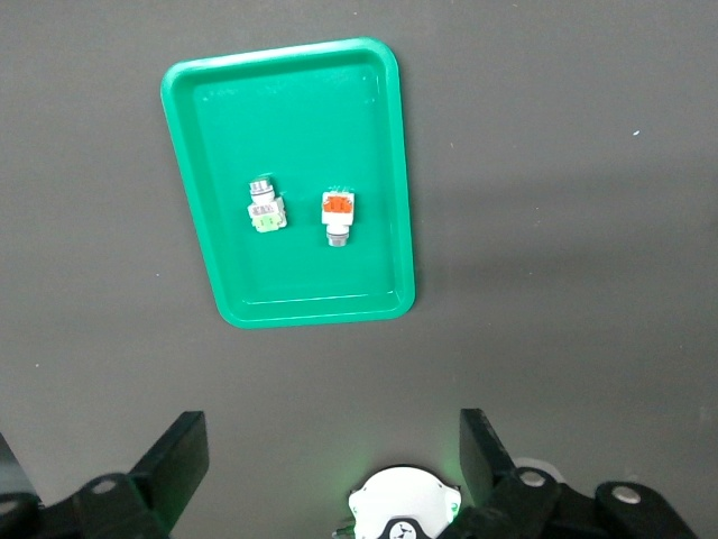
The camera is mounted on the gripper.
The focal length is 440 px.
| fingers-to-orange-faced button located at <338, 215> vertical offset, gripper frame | Up 4 inches |
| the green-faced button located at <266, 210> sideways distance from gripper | Left 4 inches |
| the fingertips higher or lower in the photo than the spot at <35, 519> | Higher |
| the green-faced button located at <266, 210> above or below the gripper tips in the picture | Above |
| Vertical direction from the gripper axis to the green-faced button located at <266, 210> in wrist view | Up |
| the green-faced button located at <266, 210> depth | 21 inches |
